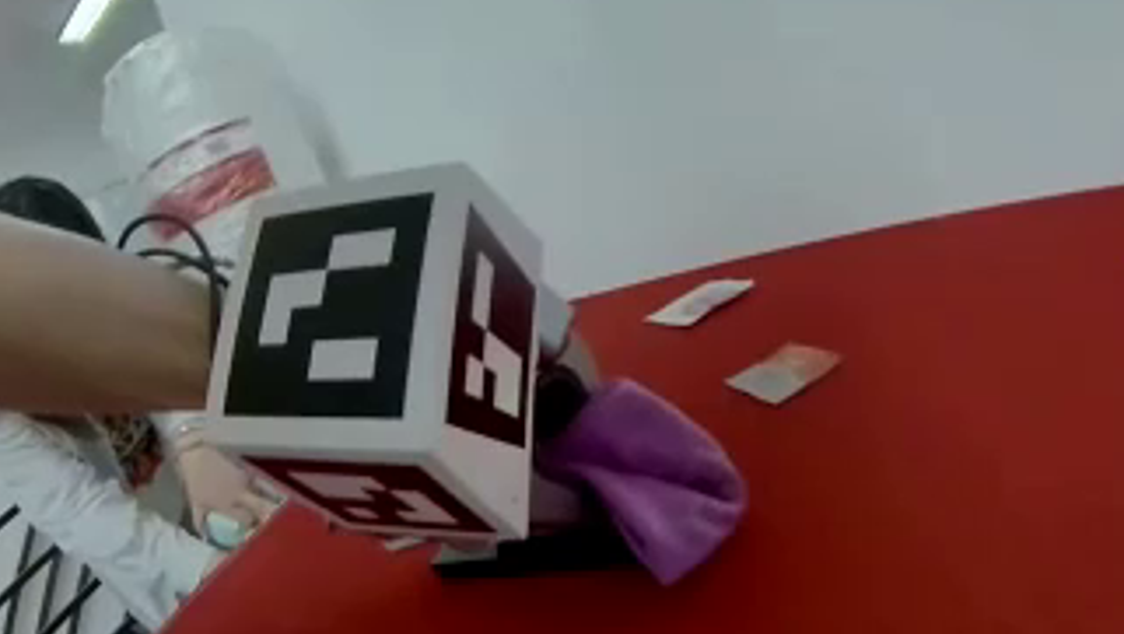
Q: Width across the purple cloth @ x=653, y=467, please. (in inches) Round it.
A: Best guess: 2 inches.
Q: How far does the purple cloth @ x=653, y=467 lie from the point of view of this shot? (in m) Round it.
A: Somewhere near 0.25 metres.
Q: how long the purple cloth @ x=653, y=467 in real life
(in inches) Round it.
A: That's around 4 inches.
